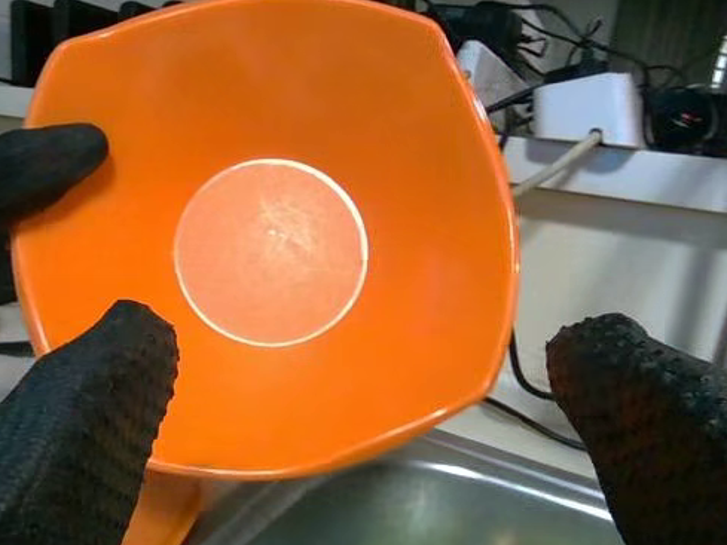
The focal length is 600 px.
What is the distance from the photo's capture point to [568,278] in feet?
1.550

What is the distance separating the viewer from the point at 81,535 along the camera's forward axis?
0.208 feet

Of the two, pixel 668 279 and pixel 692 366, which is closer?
pixel 692 366

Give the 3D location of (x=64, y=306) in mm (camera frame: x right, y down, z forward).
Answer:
(-112, 13, 213)

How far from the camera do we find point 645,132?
40.5cm

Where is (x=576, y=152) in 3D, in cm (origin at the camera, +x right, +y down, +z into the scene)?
(13.6, -7.8, 39.0)

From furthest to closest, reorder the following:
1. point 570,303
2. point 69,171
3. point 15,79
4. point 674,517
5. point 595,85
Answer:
point 15,79, point 570,303, point 595,85, point 69,171, point 674,517

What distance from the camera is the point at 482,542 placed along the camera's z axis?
1.373 ft

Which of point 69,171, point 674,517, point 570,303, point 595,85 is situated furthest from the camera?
point 570,303

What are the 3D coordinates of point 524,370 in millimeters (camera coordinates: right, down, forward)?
(134, 83, 504)

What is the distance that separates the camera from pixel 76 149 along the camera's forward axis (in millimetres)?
215

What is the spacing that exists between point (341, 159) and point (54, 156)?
113mm

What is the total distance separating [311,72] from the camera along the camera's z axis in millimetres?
240

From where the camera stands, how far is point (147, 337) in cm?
8.5

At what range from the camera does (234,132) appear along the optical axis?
0.817ft

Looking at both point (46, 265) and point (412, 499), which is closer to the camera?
point (46, 265)

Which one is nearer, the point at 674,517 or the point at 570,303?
the point at 674,517

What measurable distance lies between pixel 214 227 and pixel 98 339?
176mm

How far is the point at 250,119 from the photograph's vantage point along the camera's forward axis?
248 millimetres

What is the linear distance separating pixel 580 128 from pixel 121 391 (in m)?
0.390

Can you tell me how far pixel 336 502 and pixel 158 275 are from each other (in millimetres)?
231

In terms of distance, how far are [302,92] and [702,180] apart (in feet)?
0.957

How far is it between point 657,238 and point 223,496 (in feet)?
1.150
